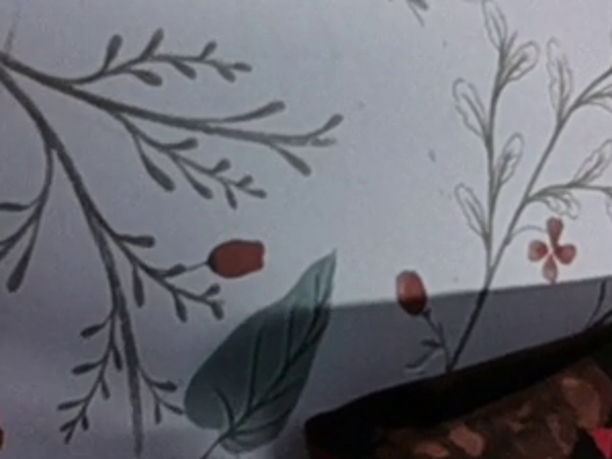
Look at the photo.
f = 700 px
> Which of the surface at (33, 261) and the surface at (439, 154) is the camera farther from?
surface at (439, 154)
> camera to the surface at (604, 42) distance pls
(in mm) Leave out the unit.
130
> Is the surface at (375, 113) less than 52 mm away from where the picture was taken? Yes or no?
no
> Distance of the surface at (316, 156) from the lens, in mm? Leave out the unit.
104
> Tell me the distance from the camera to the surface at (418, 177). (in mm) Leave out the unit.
112
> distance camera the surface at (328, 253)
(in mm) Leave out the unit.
106
